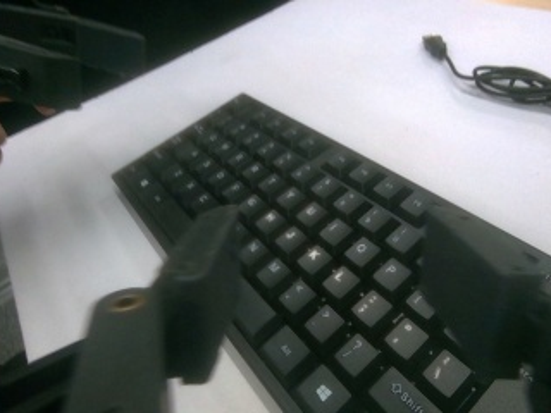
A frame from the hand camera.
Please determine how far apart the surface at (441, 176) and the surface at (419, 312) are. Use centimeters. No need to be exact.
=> about 11 centimeters
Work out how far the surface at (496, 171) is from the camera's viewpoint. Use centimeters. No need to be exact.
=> about 22 centimeters
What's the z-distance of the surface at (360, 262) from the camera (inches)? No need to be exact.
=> about 7 inches
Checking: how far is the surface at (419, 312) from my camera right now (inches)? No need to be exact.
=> about 6 inches
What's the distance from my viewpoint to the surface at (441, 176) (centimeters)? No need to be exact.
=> about 23 centimeters
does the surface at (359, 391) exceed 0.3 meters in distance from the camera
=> no
